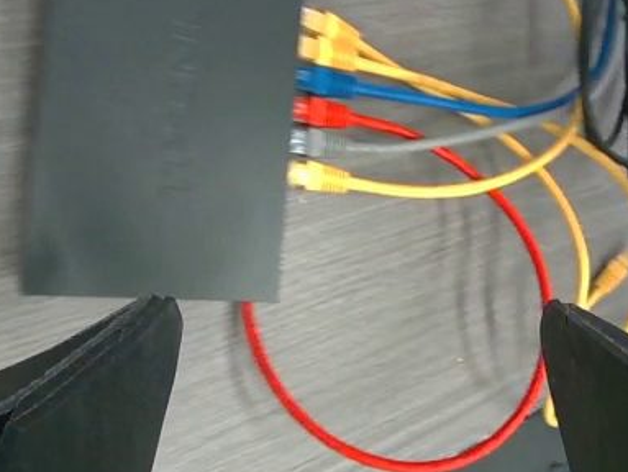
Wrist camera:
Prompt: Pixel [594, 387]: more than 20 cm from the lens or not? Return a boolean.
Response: false

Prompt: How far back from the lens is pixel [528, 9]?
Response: About 38.3 cm from the camera.

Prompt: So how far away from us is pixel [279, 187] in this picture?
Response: 28.0 cm.

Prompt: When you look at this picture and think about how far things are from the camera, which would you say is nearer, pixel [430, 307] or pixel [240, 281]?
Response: Looks like pixel [240, 281].

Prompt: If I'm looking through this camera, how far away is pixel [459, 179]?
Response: Somewhere near 36.8 cm.

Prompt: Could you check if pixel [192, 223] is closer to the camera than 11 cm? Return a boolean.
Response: false

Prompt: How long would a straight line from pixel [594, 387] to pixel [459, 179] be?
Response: About 26.7 cm.

